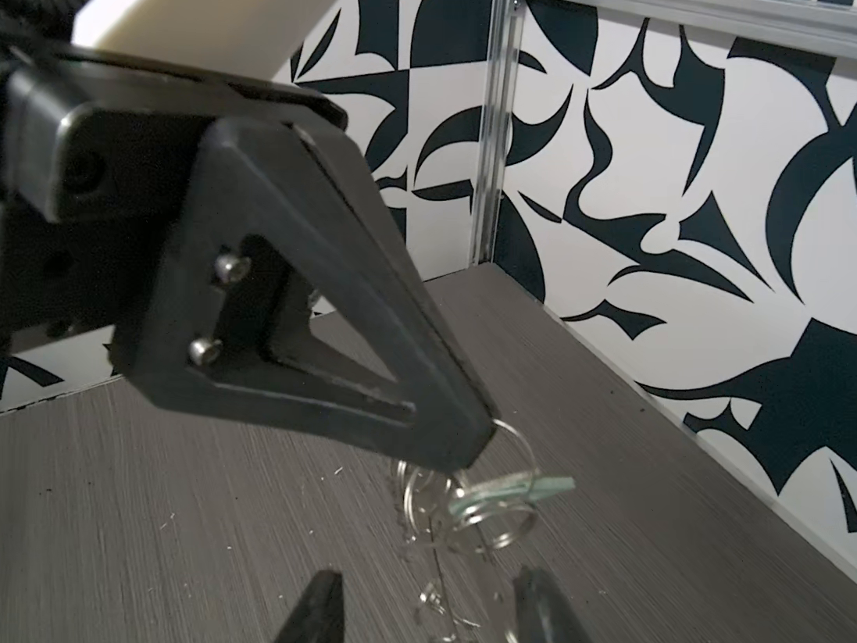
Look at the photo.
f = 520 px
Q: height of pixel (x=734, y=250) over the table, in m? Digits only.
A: 0.196
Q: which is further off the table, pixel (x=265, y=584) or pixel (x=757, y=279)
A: pixel (x=757, y=279)
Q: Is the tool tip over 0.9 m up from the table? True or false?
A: false
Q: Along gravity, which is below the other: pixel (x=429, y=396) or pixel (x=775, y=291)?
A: pixel (x=775, y=291)
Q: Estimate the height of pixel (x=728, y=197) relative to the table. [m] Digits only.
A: 0.242
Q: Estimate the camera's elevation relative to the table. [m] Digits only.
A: 0.460
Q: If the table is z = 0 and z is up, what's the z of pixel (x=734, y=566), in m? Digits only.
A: 0.000
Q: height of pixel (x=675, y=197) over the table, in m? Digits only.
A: 0.218
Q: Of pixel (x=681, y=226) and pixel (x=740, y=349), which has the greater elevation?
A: pixel (x=681, y=226)
